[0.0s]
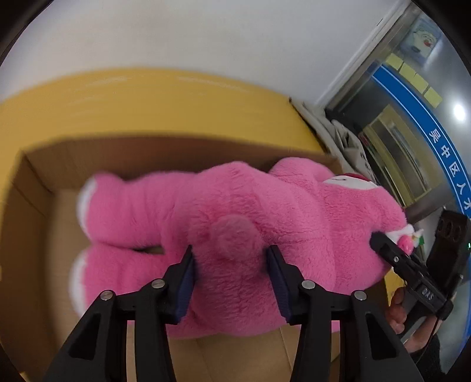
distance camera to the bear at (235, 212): 12 cm
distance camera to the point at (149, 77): 34 cm
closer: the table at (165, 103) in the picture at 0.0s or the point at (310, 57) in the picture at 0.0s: The table at (165, 103) in the picture at 0.0s
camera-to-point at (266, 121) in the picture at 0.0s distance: 42 cm
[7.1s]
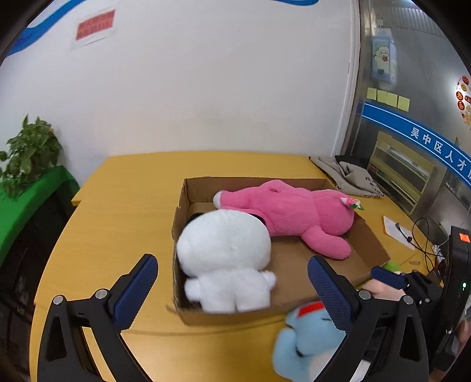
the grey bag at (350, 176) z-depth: 69 cm
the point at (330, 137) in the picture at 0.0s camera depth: 49 cm
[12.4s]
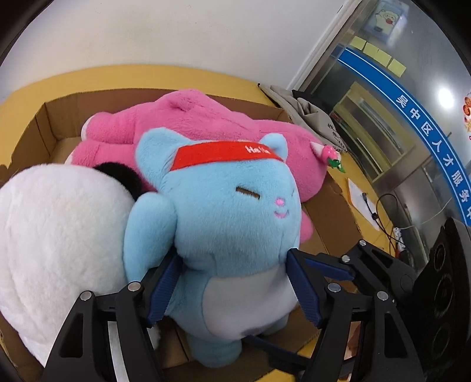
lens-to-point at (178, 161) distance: 11 cm
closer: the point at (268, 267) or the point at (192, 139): The point at (268, 267)
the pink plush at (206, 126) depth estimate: 16 cm
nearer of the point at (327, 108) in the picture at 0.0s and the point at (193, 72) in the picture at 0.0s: The point at (193, 72) in the picture at 0.0s
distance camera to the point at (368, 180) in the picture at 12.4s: 67 cm
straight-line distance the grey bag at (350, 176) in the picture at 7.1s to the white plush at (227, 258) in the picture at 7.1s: 73 cm
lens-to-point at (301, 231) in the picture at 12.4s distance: 24 cm
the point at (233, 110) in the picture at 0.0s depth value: 38 cm
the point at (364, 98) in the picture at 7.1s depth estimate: 78 cm
